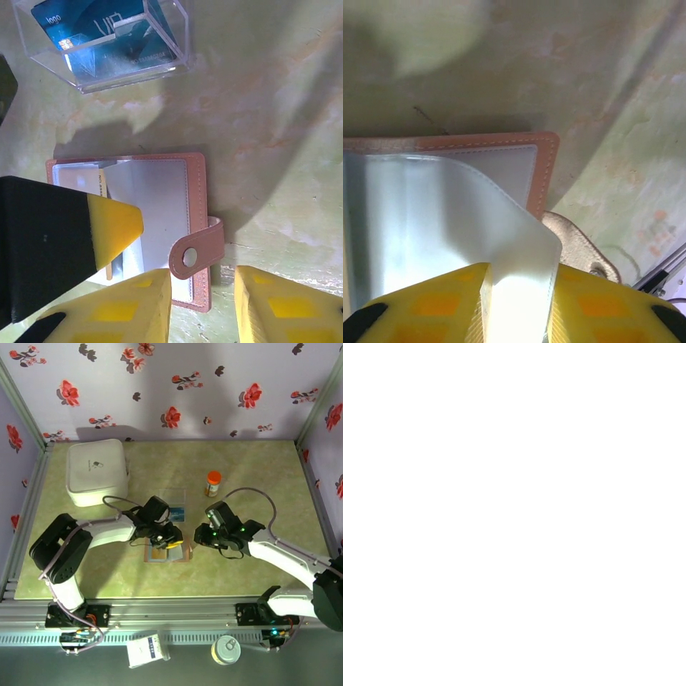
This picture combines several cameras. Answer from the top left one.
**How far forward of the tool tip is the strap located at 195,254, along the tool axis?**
about 0.044 m

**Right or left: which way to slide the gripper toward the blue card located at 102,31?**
left

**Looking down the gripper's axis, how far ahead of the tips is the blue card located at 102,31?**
about 0.127 m

